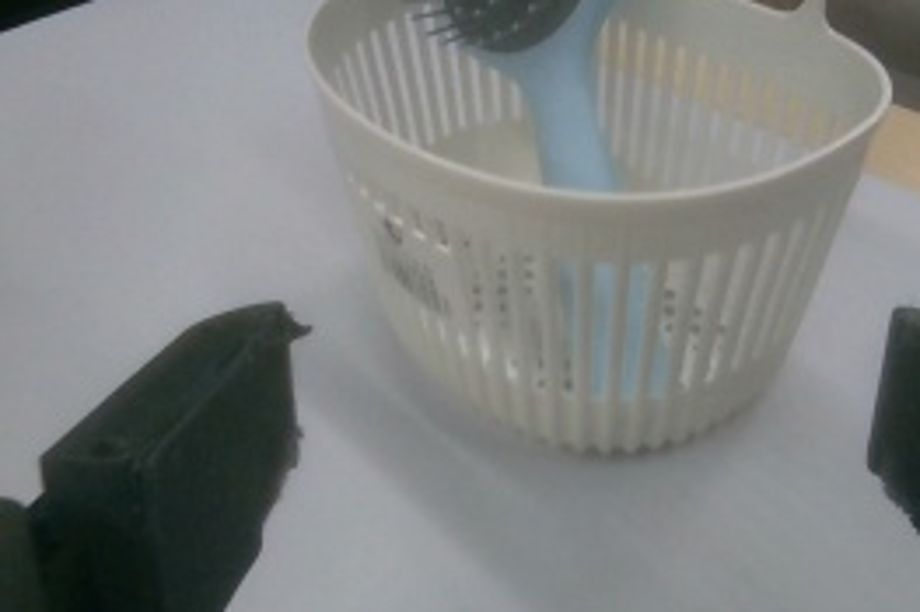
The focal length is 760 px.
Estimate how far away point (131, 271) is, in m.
0.30
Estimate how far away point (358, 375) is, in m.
0.26
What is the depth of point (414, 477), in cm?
22.6
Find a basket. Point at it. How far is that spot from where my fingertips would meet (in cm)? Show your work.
Where the fingertips would meet: pixel (573, 337), depth ≈ 11.2 cm
Basket: pixel (743, 99), depth ≈ 23.2 cm
Forward = object depth − fingertip depth = 23.2 − 11.2 = 12.0 cm
Right of the fingertips ≈ 6.1 cm
Down from the fingertips ≈ -6.6 cm
Straight-line distance = √(forward² + right² + down²) = √(12.0² + 6.1² + (-6.6)²) = 15.0 cm
